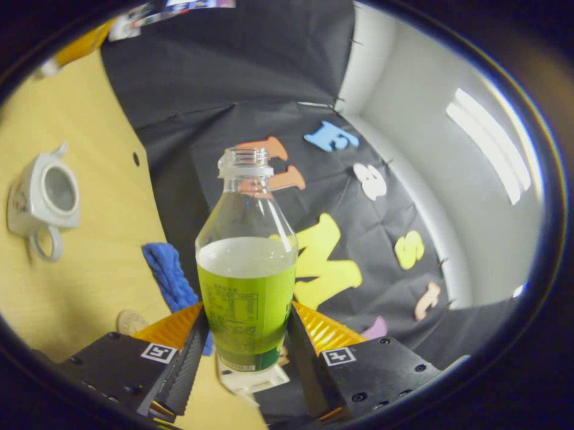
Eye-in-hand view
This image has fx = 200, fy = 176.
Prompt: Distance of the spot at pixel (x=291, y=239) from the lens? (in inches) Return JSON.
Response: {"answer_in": 4.4}

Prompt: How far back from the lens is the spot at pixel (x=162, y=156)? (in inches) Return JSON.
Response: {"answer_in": 26.8}

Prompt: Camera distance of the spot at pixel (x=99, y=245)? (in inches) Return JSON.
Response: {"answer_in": 7.1}

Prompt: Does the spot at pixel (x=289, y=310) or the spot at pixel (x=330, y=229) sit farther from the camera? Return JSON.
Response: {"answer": "spot at pixel (x=330, y=229)"}

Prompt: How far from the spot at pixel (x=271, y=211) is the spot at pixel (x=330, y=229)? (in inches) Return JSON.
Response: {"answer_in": 28.7}

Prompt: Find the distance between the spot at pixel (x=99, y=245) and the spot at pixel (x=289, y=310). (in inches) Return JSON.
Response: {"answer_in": 11.3}

